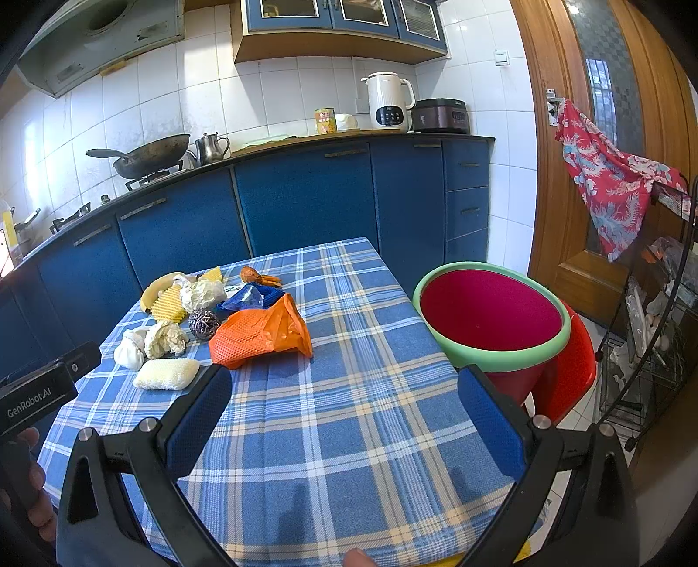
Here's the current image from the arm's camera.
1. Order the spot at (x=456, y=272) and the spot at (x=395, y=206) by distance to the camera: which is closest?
The spot at (x=456, y=272).
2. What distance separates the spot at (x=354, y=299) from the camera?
Approx. 37.2 cm.
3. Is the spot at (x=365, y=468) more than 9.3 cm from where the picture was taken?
Yes.
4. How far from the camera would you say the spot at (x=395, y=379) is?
Approx. 24.0 cm.
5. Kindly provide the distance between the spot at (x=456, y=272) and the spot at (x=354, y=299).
Approx. 20.2 cm.
